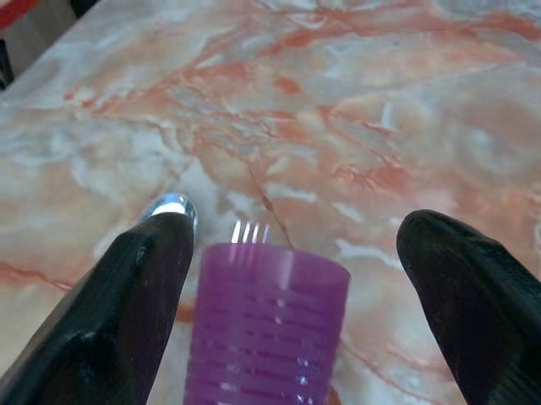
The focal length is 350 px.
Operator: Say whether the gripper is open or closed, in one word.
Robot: Open
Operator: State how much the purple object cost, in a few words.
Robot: Can't tell from the photo.
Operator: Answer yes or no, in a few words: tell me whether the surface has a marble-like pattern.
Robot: Yes, it does.
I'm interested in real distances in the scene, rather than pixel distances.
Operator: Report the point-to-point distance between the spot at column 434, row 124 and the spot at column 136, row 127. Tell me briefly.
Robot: ~24.4 centimetres
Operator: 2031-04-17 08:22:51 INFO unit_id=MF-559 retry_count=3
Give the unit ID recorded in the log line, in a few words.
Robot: MF-559
